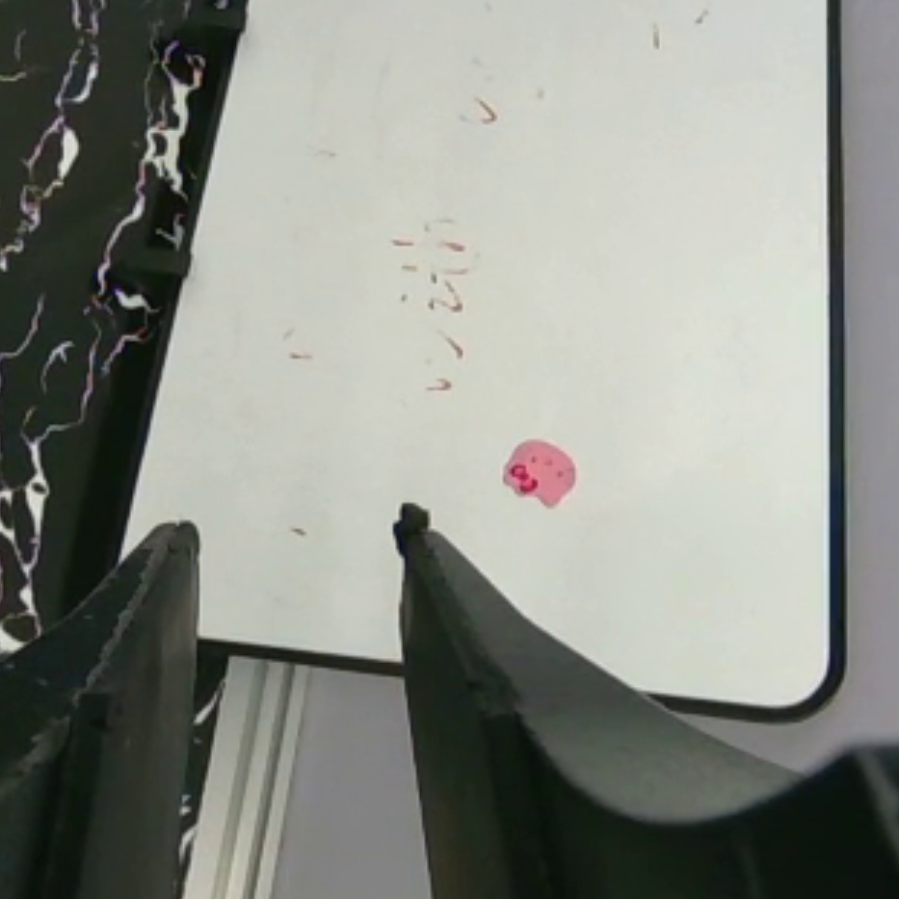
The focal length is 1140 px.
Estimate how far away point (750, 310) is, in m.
0.470
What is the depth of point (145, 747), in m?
0.103
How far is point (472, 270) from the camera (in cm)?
51.3
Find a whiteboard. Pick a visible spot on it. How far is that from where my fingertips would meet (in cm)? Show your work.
Where the fingertips would meet: at (292, 547), depth ≈ 14.9 cm
Whiteboard: at (530, 270), depth ≈ 50.5 cm
Forward = object depth − fingertip depth = 50.5 − 14.9 = 35.6 cm
Right of the fingertips ≈ 10.2 cm
Down from the fingertips ≈ -7.7 cm
Straight-line distance = √(forward² + right² + down²) = √(35.6² + 10.2² + (-7.7)²) = 37.8 cm
